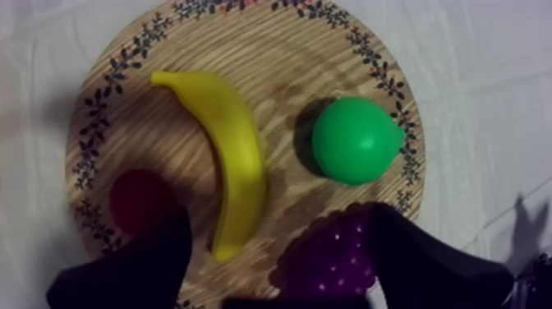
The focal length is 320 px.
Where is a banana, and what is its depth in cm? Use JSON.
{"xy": [209, 98], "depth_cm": 22.7}
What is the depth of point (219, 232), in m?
0.244
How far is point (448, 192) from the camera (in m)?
0.314
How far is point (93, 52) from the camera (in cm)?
23.0
